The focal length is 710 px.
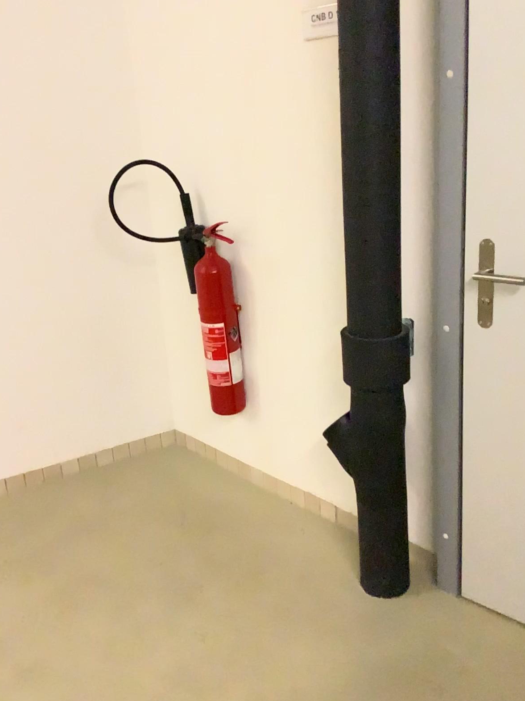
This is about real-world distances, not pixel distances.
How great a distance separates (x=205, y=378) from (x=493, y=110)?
1.43 m

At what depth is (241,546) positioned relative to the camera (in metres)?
2.48

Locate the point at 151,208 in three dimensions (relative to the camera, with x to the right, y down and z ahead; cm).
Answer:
(-45, -58, 289)

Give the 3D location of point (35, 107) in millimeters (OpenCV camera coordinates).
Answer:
(-851, -906, 2611)

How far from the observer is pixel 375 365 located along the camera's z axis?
1932mm

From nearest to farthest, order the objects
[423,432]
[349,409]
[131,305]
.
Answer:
[349,409] < [423,432] < [131,305]

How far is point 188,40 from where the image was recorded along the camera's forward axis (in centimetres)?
244

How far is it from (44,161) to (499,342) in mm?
1815

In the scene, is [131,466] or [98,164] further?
[131,466]

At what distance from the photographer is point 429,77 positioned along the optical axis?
1823 mm

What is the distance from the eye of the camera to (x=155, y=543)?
2548mm

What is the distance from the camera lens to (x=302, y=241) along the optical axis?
7.63 feet

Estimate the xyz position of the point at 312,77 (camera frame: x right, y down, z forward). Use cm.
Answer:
(15, -81, 209)

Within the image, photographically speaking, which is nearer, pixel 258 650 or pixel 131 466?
pixel 258 650

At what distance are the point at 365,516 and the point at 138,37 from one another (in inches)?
74.4

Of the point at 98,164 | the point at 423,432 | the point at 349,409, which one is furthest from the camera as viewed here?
the point at 98,164

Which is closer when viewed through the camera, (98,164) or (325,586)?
(325,586)

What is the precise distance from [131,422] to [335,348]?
1206 millimetres

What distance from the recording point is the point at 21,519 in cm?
274

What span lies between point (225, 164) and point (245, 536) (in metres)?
1.32

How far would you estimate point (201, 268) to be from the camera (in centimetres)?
254

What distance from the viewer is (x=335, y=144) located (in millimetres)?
2073

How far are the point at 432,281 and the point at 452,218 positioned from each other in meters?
0.22
